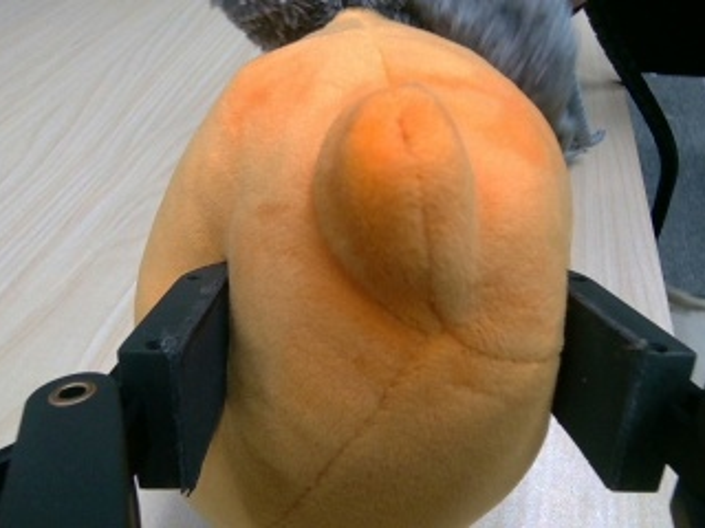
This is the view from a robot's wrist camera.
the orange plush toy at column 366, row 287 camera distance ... 75 mm
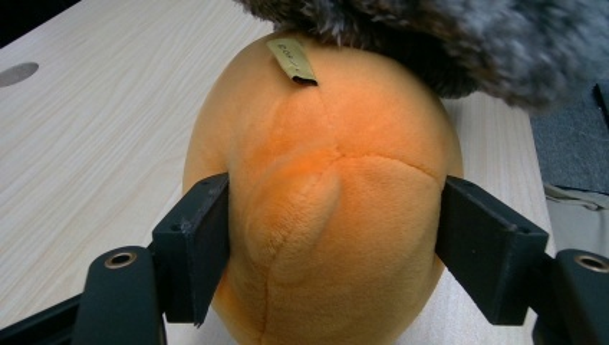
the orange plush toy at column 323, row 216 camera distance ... 70 mm
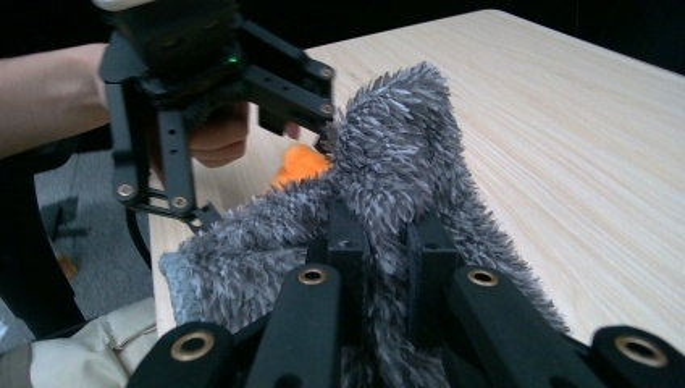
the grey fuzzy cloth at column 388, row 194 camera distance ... 86 mm
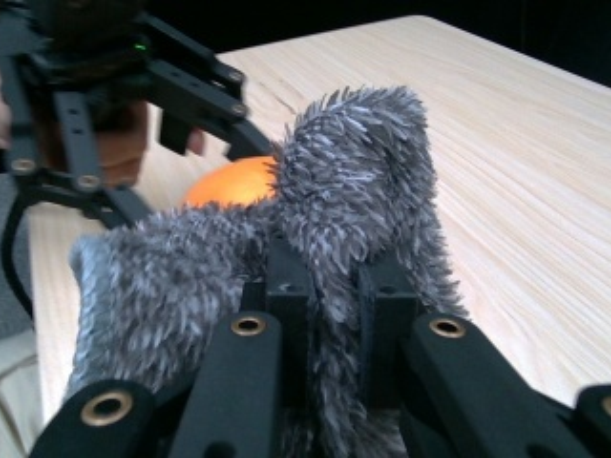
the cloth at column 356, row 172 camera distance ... 92 mm
